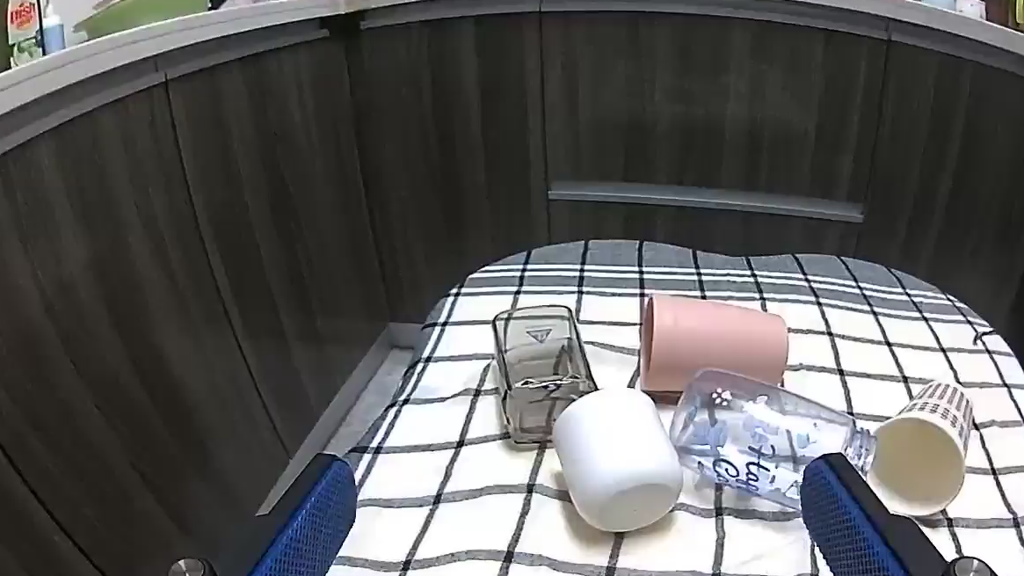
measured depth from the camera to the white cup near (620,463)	10.9 inches
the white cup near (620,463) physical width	2.4 inches
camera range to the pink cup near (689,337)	14.8 inches
